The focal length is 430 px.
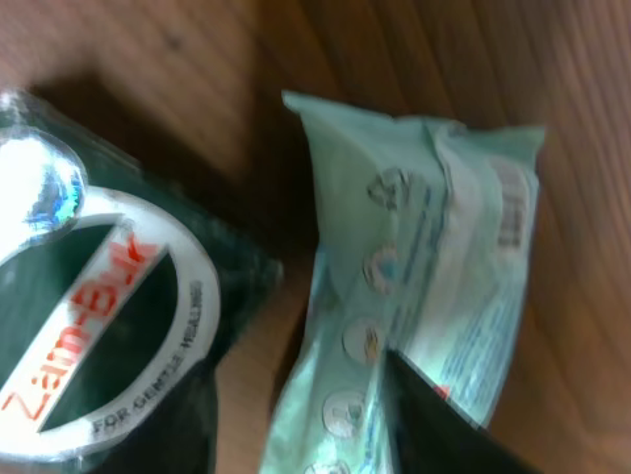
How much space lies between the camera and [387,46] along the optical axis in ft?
0.378

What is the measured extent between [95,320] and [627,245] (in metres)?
0.226

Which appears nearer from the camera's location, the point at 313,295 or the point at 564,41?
the point at 313,295

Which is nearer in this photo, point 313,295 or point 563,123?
point 313,295

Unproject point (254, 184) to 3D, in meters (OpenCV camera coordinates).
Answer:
(-0.016, -0.013, 0.109)

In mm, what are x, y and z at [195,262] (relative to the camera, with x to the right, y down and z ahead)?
(-24, 5, 84)

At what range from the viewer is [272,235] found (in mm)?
116

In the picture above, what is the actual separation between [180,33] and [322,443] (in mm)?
101

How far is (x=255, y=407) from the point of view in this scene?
13.2 centimetres

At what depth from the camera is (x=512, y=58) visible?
137 millimetres

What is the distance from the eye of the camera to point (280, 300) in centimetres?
12.4

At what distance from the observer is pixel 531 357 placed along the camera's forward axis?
0.197 meters

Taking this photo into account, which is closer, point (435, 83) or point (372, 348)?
point (372, 348)

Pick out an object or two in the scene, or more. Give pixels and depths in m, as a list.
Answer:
- dark green packet (55, 328): 0.074 m
- pale green packet (430, 250): 0.096 m

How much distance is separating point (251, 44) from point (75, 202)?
0.179 ft

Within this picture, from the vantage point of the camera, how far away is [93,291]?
2.96 inches

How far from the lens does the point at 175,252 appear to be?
0.265 feet
